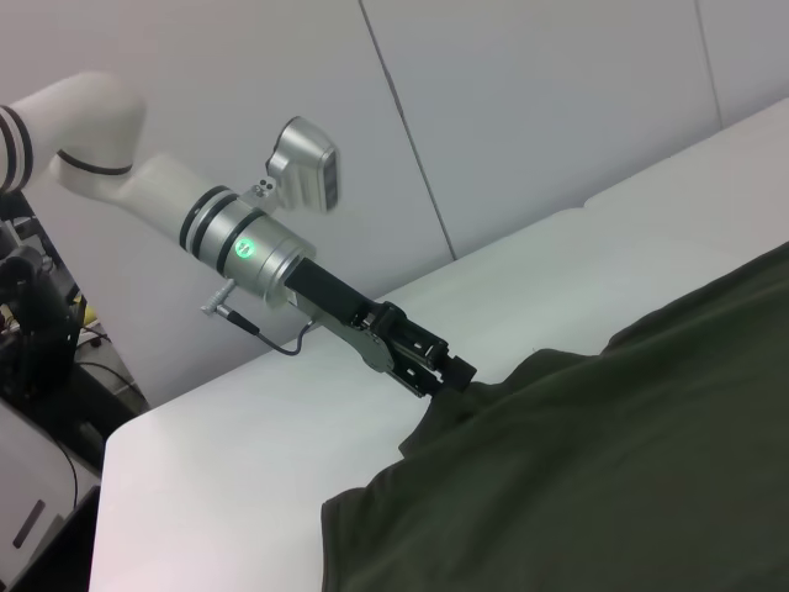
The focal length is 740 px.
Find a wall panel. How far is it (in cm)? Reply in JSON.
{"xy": [530, 111], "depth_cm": 87.4}
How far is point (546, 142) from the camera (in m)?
0.891
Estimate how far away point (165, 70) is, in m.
0.749
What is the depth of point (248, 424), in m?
0.701
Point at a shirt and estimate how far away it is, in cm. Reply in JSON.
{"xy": [592, 469], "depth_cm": 45.9}
